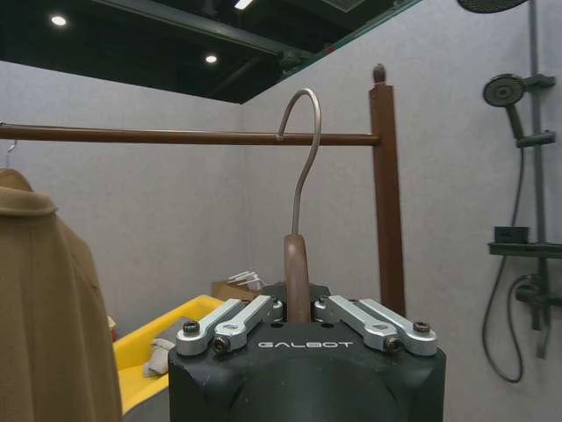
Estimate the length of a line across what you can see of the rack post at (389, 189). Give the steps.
True size ≈ 4.6 cm
Endpoints: (375, 190), (399, 189)
Apparent size = √((399 − 375)² + (190 − 189)²) = 24 px
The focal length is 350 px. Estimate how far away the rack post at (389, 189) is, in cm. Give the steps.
Depth = focal length × true size ÷ apparent size = 350 × 4.6 ÷ 24 = 67.1 cm
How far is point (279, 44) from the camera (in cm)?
462.2
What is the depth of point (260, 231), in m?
2.687
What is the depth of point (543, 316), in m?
1.150
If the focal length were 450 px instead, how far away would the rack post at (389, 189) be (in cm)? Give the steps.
Depth = focal length × true size ÷ apparent size = 450 × 4.6 ÷ 24 = 86.2 cm
